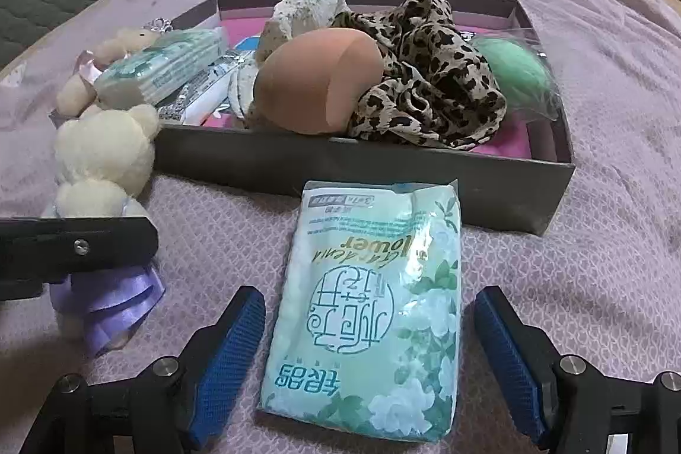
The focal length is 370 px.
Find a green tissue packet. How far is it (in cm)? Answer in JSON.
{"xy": [374, 311], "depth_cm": 9.1}
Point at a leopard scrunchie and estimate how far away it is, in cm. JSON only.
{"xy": [427, 74], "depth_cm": 13.4}
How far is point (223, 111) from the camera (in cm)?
20.4
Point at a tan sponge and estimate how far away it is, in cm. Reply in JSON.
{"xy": [320, 80], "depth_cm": 11.0}
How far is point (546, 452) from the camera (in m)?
0.082
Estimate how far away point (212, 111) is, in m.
0.204
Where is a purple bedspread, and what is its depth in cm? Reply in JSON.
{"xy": [646, 157], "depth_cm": 17.0}
